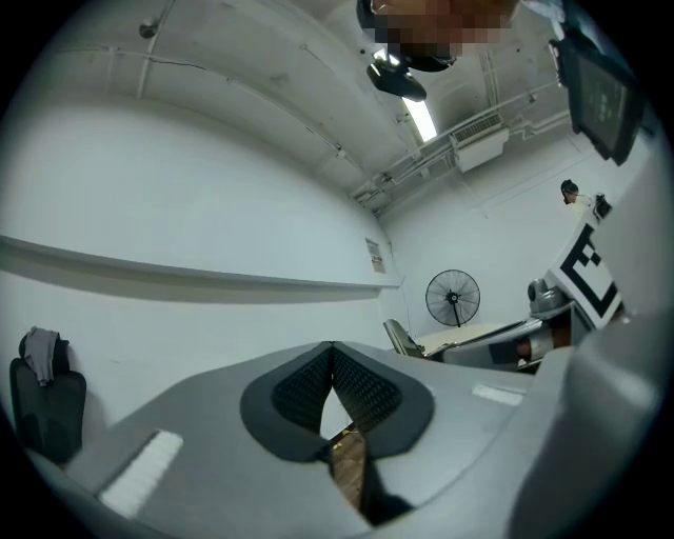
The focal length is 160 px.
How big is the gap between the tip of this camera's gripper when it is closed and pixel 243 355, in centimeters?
110.7

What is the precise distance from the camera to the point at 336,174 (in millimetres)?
2235

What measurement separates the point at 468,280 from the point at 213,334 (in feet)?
9.639

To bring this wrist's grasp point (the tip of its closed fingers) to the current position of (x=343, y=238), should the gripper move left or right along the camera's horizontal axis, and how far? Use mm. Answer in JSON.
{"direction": "right", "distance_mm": 93}

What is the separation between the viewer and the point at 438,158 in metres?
2.099

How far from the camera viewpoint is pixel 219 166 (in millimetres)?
1007

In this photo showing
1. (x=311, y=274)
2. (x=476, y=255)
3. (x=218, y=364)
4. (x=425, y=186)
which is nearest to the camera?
(x=218, y=364)

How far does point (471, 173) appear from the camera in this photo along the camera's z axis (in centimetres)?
215.5

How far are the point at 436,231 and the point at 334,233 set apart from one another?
198.8cm

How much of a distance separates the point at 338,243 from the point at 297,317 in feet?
3.168

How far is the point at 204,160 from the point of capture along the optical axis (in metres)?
0.914

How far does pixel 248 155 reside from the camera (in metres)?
1.272

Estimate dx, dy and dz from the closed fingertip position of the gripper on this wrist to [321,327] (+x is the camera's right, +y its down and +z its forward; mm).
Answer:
(-140, 508, 1321)

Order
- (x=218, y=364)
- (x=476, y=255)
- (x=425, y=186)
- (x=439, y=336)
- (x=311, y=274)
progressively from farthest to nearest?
(x=425, y=186) > (x=476, y=255) > (x=439, y=336) > (x=311, y=274) > (x=218, y=364)

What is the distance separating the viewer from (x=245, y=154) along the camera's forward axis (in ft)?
4.123

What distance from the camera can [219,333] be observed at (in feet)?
2.702

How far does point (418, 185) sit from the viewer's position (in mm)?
2778

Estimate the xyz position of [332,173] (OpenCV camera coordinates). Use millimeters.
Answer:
(-54, -1443, 2201)

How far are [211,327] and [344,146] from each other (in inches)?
103.80

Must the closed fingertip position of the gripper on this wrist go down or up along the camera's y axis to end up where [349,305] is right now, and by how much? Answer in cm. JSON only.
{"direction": "down", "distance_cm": 39.2}

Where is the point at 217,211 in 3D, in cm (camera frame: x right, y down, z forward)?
(-81.6, -39.5, 91.6)

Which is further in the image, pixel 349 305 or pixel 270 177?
pixel 349 305

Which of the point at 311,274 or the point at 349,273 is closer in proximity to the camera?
the point at 311,274

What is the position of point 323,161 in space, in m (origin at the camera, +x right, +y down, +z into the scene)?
(-0.164, -1.469, 1.946)

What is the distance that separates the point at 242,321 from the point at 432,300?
7.926 ft

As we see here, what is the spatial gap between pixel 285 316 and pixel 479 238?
305.8 cm

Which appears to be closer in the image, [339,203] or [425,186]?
[339,203]
